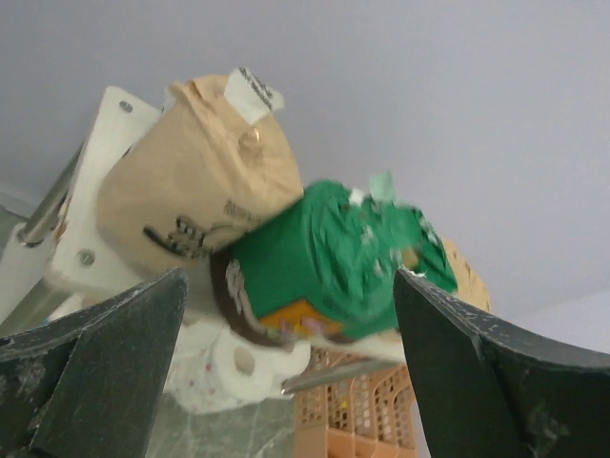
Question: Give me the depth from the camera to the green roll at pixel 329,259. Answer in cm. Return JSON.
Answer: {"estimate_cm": 24.4}

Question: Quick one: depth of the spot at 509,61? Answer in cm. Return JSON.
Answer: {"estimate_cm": 41.3}

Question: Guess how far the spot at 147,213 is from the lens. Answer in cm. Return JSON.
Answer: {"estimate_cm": 24.3}

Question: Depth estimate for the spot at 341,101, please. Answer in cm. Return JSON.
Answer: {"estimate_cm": 45.6}

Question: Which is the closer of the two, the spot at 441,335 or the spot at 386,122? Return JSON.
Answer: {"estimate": "spot at 441,335"}

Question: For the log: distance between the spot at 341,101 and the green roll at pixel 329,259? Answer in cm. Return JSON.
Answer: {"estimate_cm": 27.8}

